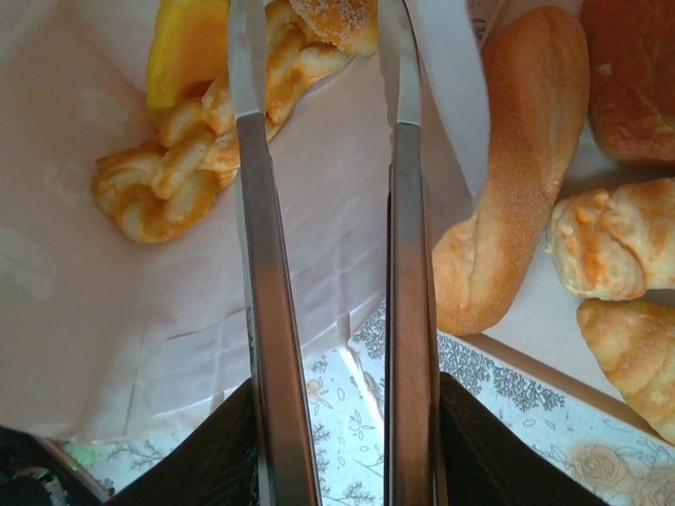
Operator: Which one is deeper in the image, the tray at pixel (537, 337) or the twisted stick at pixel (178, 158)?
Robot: Farther: the tray
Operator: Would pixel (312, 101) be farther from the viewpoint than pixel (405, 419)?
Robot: Yes.
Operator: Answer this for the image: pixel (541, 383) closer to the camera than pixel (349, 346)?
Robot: Yes.
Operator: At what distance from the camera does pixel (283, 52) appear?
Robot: 23.3 centimetres.
